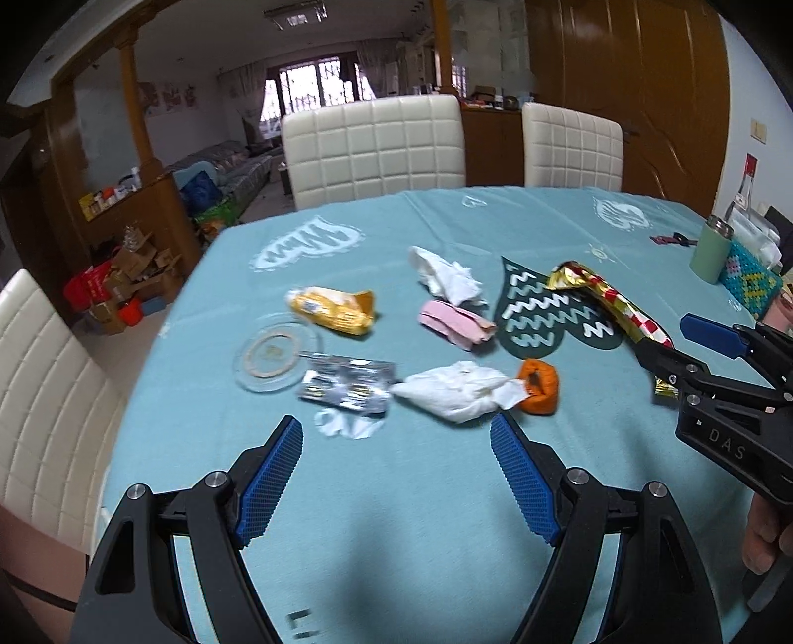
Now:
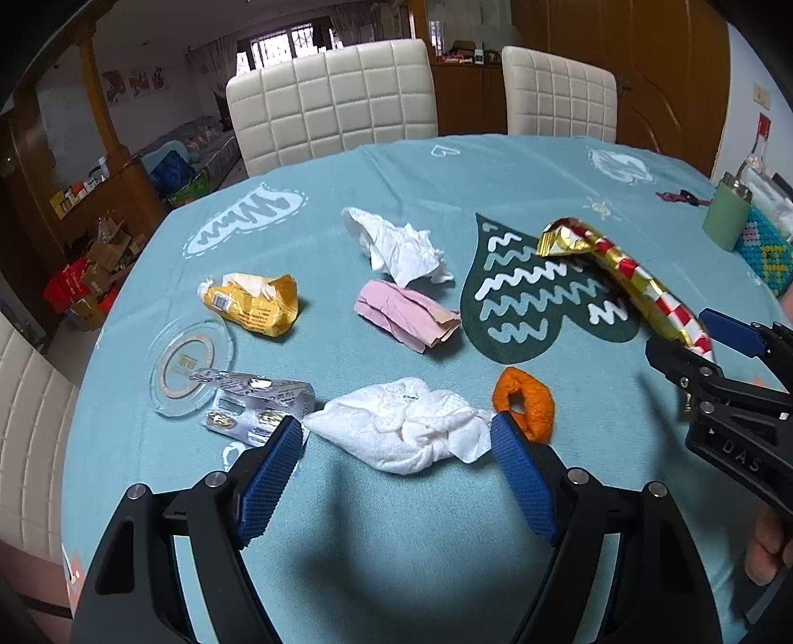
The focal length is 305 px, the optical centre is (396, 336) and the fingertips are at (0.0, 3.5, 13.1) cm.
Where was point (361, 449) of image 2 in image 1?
[435, 400]
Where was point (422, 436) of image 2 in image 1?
[477, 391]
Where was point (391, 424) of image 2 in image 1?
[455, 386]
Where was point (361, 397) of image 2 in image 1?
[430, 373]
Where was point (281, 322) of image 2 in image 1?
[364, 324]
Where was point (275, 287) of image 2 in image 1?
[357, 299]
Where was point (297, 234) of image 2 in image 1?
[361, 262]
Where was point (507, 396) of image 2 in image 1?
[528, 374]
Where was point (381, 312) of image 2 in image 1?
[440, 321]
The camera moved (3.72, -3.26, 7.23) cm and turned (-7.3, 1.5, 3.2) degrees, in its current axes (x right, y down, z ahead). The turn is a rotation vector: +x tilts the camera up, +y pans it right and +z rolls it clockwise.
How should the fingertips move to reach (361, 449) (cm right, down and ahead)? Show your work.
In image 1: (435, 400)
Lens distortion: small
Corrected for the turn = (435, 400) rotated by (7.3, -1.5, -3.2) degrees = (429, 358)
Parallax in y = 358 − 449 = -91 px
Pixels from centre = 358 − 336 = 22 px
Depth = (focal length × move down − pixels from centre × move ahead) / parallax = (305 × (-3.26) − 22 × 7.23) / (-91) = (-994.3 − 159.06) / (-91) = -1153.36 / (-91) = 12.7 cm
Right of the camera ≈ -1.6 cm
Down from the camera ≈ 4.9 cm
From the fingertips = (right, down, depth) − fingertips = (-1.6, 4.9, 12.7) − (0.0, 3.5, 13.1) = (-1.6, 1.4, -0.4) cm
Between the fingers? maybe
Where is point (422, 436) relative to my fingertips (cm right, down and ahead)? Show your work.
In image 1: (477, 391)
Lens distortion: small
Corrected for the turn = (477, 391) rotated by (7.3, -1.5, -3.2) degrees = (469, 347)
Parallax in y = 347 − 436 = -89 px
Pixels from centre = 347 − 336 = 11 px
Depth = (focal length × move down − pixels from centre × move ahead) / parallax = (305 × (-3.26) − 11 × 7.23) / (-89) = (-994.3 − 79.53) / (-89) = -1073.83 / (-89) = 12.1 cm
Right of the camera ≈ 1.1 cm
Down from the camera ≈ 4.1 cm
From the fingertips = (right, down, depth) − fingertips = (1.1, 4.1, 12.1) − (0.0, 3.5, 13.1) = (1.1, 0.6, -1.0) cm
Between the fingers? yes
